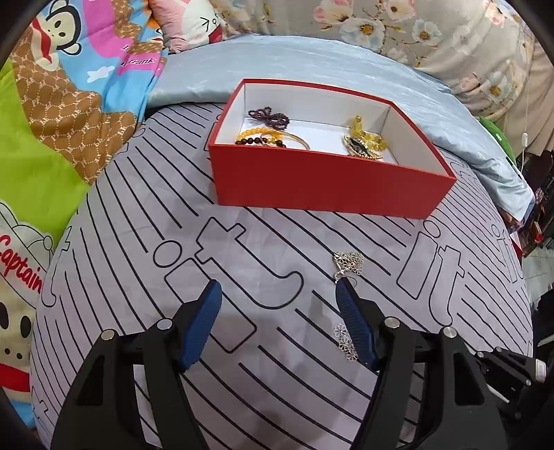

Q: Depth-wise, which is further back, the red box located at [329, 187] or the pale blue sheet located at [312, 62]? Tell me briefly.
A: The pale blue sheet is deeper.
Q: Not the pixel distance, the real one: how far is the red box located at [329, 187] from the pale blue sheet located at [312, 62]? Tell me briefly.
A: Looks like 49.0 centimetres.
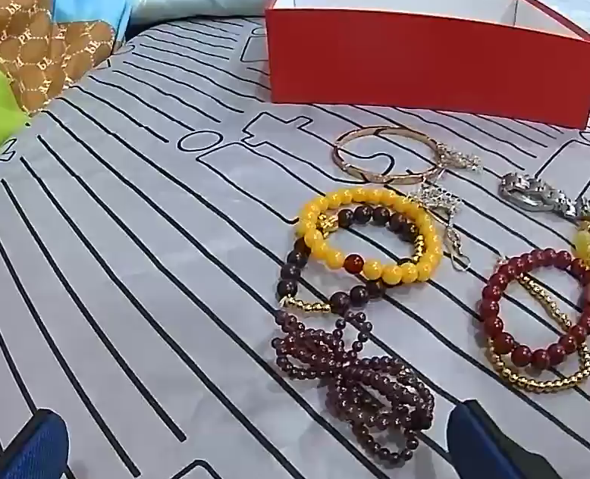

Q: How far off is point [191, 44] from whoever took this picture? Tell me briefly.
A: Approximately 41.1 centimetres.
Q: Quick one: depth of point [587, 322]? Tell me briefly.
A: About 15.5 centimetres from the camera.
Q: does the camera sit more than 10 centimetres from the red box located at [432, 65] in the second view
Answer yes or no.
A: yes
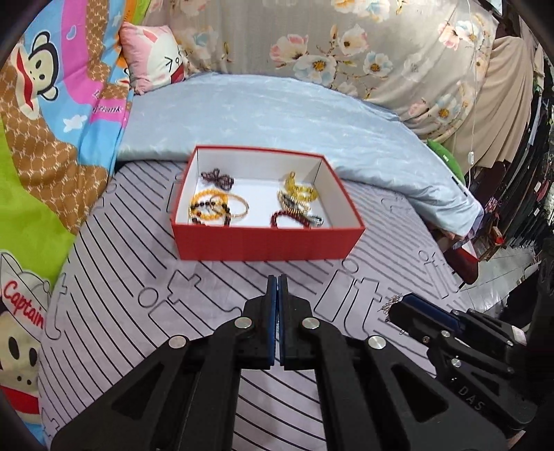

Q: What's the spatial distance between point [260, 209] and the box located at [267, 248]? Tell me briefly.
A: I get 10.2 centimetres.
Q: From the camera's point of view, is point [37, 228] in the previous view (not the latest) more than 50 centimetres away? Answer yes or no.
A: no
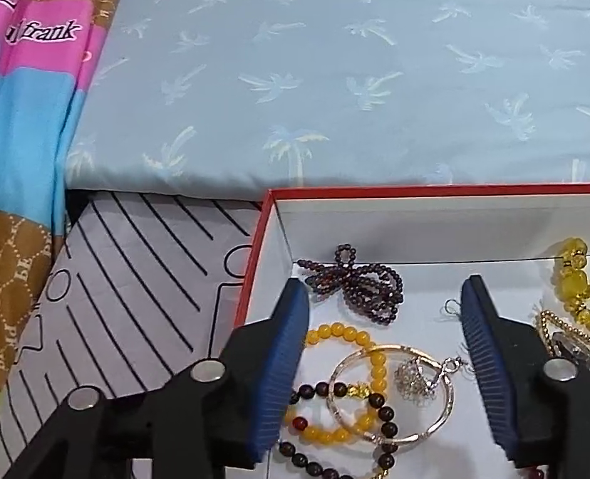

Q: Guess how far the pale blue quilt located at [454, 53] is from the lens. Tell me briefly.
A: I'd estimate 32.3 centimetres.
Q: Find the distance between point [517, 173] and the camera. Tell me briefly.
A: 23.8 centimetres.
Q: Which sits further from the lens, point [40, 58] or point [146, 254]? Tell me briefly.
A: Point [40, 58] is farther.
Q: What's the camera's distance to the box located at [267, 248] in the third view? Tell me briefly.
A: Close to 24.7 centimetres.
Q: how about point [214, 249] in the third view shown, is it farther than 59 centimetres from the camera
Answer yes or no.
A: no
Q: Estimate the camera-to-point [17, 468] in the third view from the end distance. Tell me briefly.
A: Approximately 7.8 centimetres.
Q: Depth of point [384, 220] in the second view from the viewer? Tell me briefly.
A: It's roughly 20.7 centimetres from the lens.
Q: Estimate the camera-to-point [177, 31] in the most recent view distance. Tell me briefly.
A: Roughly 40.5 centimetres.
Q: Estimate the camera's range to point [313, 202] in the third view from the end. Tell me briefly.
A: Depth: 20.6 centimetres.
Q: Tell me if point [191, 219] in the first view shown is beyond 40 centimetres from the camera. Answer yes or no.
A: no
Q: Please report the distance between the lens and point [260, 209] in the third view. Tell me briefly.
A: That's 33.4 centimetres.
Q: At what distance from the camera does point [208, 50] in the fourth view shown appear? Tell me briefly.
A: Estimated at 37.0 centimetres.
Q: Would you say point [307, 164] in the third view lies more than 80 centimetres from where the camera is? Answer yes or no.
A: no
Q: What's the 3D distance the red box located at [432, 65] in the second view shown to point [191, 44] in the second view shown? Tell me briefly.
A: About 24.3 centimetres apart.
